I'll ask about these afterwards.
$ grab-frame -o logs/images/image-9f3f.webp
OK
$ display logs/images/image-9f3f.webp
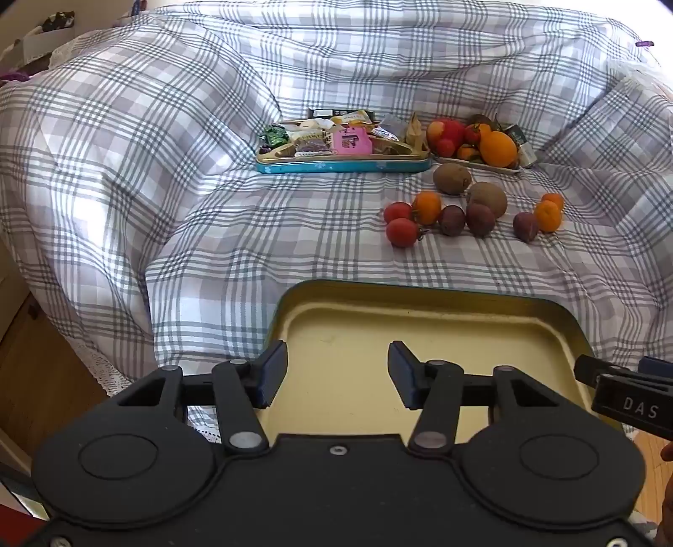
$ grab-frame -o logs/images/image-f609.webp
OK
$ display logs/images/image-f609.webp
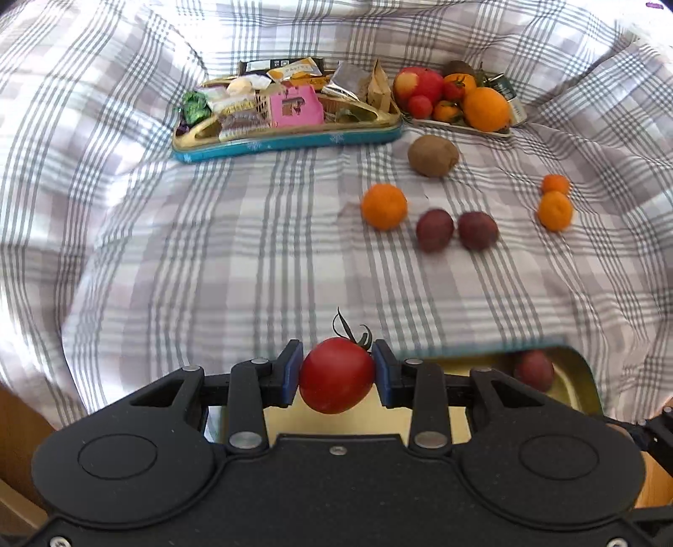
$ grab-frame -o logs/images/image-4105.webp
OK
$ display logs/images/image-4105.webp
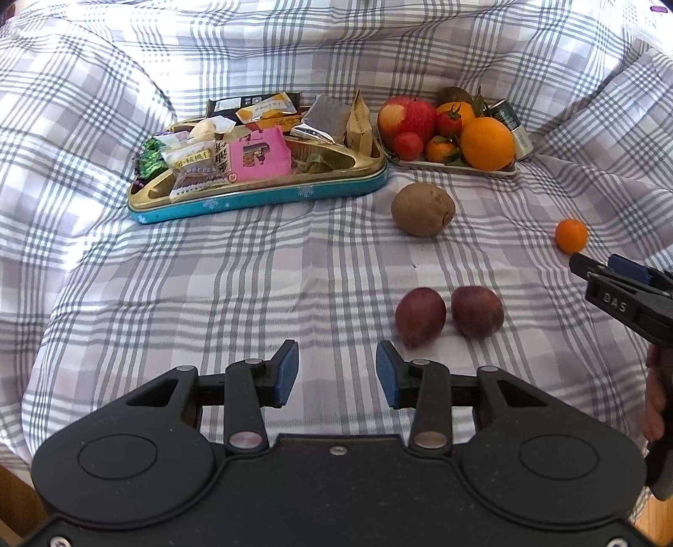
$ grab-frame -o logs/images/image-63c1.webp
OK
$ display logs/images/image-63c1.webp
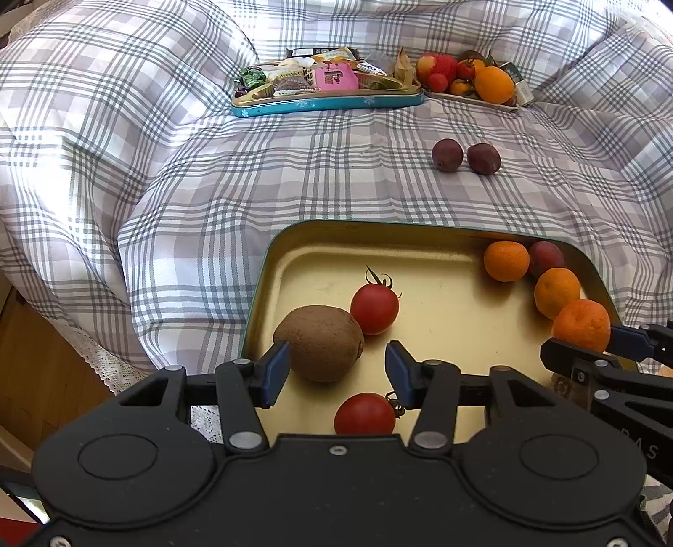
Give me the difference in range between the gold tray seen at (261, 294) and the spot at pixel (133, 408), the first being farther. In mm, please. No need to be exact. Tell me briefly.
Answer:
Roughly 161 mm farther from the camera.
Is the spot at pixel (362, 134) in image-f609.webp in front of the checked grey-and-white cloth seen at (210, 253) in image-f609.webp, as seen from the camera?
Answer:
No
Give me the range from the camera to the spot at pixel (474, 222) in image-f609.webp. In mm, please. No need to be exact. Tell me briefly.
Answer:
Roughly 265 mm.
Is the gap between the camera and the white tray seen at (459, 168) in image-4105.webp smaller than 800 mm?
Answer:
Yes
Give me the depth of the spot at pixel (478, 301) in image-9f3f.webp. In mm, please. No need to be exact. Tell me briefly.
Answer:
Roughly 295 mm from the viewpoint.
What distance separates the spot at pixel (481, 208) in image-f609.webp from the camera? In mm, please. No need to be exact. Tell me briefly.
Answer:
Estimated at 315 mm.
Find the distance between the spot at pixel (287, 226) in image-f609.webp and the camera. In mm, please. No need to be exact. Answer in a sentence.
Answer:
The spot at pixel (287, 226) in image-f609.webp sits about 290 mm away.
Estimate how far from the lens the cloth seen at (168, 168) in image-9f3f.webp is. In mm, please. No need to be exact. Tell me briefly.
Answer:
About 393 mm.
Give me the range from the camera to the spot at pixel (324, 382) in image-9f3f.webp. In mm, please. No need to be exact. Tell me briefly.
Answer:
About 252 mm from the camera.
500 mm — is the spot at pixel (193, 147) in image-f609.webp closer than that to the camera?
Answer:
Yes
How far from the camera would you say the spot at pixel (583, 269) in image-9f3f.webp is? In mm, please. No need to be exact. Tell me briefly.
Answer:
Approximately 325 mm.
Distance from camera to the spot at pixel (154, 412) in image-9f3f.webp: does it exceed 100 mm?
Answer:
No
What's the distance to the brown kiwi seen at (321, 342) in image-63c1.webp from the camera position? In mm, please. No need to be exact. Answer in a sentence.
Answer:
The depth is 176 mm.
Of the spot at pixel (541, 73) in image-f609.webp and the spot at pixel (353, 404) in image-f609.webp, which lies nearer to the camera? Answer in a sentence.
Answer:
That would be the spot at pixel (353, 404) in image-f609.webp.
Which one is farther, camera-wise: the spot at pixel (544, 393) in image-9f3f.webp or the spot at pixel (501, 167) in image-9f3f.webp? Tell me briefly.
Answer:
Probably the spot at pixel (501, 167) in image-9f3f.webp.
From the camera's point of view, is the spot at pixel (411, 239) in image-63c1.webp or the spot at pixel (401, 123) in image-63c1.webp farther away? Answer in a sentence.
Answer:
The spot at pixel (401, 123) in image-63c1.webp is further away.
